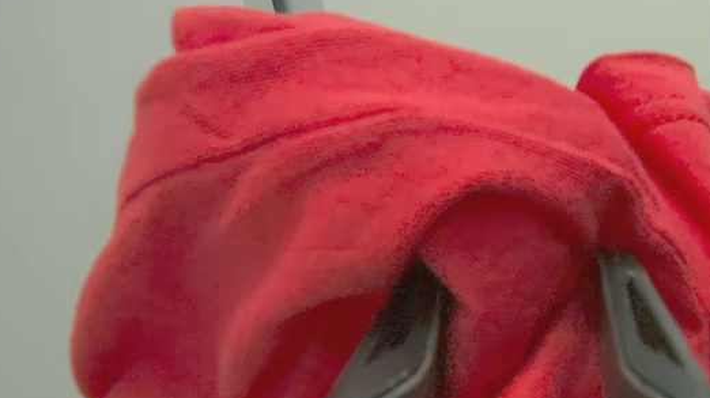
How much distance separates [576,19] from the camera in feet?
3.176

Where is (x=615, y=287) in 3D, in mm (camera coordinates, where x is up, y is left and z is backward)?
(-12, -37, -89)

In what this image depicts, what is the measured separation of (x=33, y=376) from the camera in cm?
58.2

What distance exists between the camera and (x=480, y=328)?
9.2cm

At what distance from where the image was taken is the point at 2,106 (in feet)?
1.842

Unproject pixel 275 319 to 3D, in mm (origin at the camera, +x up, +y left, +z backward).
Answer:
(-17, 11, -99)

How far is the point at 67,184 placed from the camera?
0.591 metres

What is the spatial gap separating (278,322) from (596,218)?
0.049 meters

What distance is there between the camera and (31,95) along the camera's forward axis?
22.52 inches

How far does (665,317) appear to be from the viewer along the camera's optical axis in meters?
0.083

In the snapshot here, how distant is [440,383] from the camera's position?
0.301 ft

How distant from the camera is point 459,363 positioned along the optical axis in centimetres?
9.3

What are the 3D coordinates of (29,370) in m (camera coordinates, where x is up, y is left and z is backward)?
(-0.137, 0.254, -0.581)
